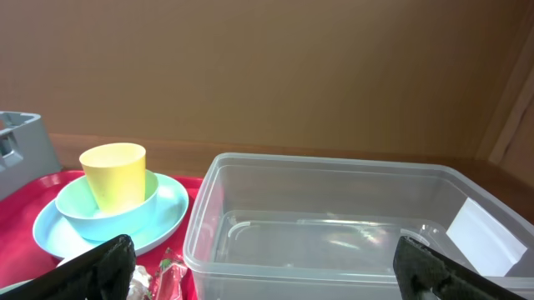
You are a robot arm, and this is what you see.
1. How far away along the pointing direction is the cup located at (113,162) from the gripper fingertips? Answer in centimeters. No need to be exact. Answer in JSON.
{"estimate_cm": 22}
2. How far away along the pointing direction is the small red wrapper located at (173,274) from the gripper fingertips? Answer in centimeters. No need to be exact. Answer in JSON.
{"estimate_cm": 13}
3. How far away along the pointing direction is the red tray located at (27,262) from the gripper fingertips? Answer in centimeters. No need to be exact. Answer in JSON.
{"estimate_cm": 15}
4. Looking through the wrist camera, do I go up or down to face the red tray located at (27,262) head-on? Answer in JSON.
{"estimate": "down"}
